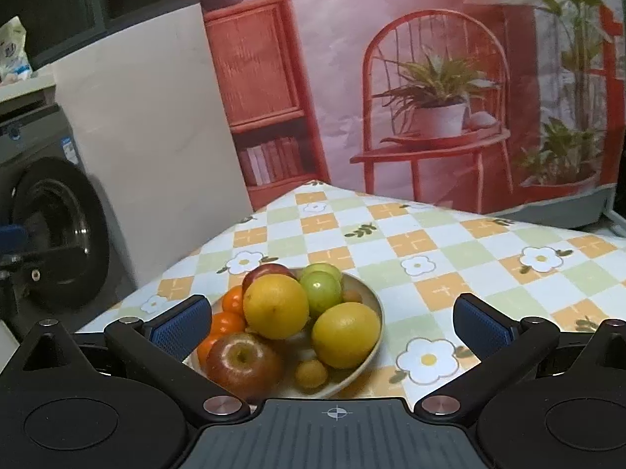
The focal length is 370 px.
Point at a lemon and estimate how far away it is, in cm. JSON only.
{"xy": [345, 334], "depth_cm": 29.2}
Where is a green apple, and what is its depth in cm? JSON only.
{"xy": [323, 291], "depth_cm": 33.2}
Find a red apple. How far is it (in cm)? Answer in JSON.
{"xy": [240, 361], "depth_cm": 27.2}
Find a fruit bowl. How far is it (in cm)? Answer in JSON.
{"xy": [295, 350], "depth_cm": 34.1}
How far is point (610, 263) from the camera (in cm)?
35.6
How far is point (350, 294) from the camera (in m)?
0.38
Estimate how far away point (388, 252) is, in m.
0.48
